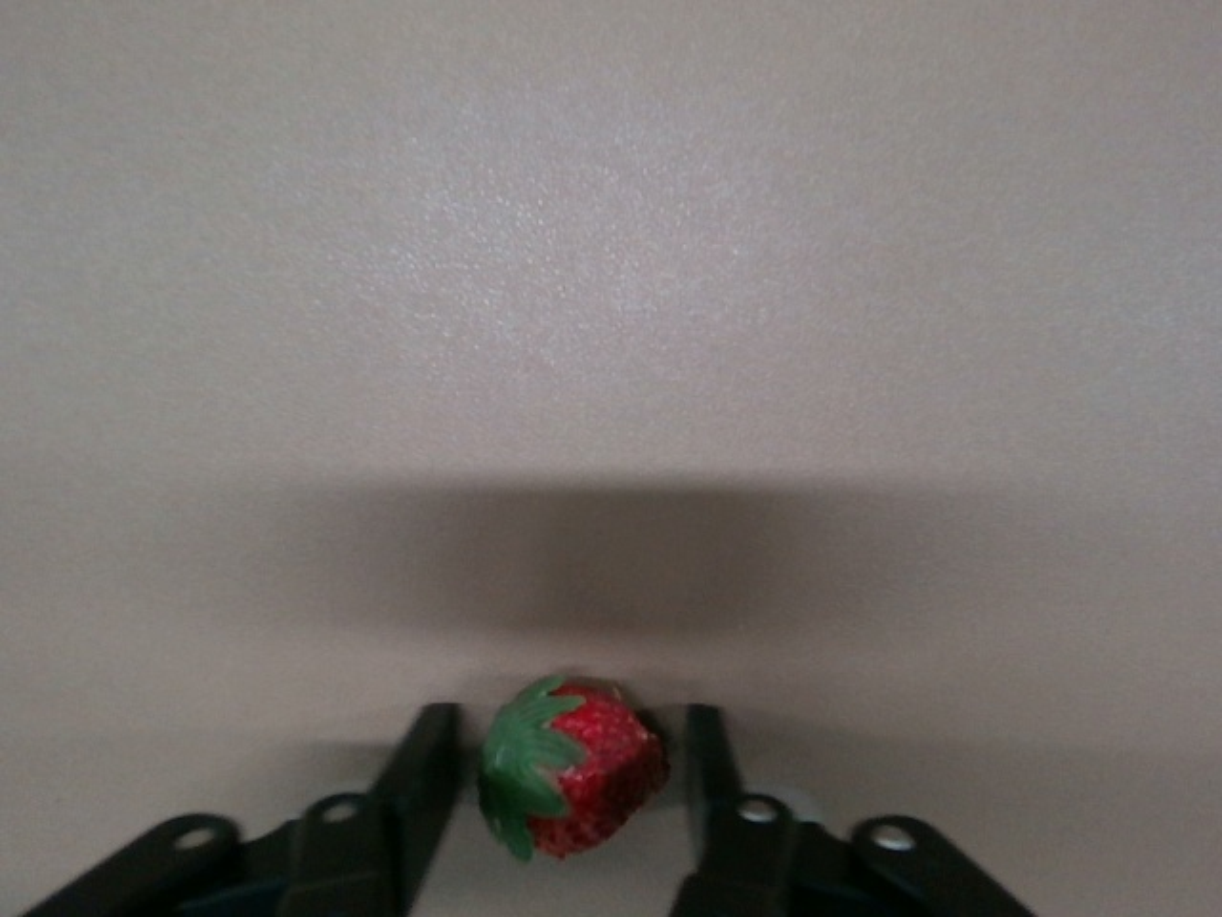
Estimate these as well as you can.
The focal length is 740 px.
For a two-finger grasp, how wide is the strawberry @ (569, 763)? (Unit: centimetres) Round it.

3 centimeters

How far does the camera sit from the strawberry @ (569, 763)? (Unit: centimetres) Round it.

13 centimeters

